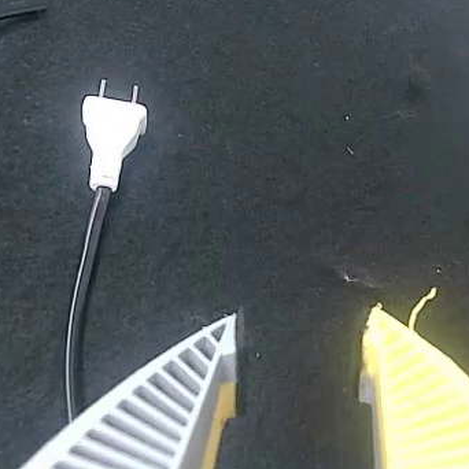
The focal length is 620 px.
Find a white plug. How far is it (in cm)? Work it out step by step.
Pixel: (115, 122)
Endpoints: (87, 135), (139, 135)
Apparent size = 139 − 87 = 52 px
Physical size ≈ 1.9 cm
Depth = focal length × physical size / apparent size = 620 × 1.9 / 52 = 22.7 cm
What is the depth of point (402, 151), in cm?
28.0
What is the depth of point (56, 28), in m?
0.276
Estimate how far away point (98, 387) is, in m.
0.186
